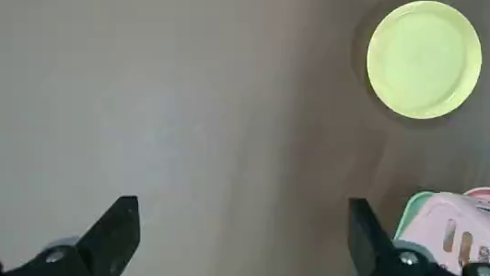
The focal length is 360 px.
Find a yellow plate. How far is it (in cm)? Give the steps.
Pixel: (424, 61)
Endpoints: (424, 1), (424, 118)
Span in pixels = 118 - 1 = 117 px
Real span ~ 18.6 cm
Depth = focal length * real span / span in pixels = 360 * 18.6 / 117 = 57.2 cm
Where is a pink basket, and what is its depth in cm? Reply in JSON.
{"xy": [483, 225], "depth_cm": 38.9}
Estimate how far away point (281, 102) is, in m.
0.576
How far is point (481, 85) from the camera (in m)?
0.587
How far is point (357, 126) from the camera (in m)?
0.583
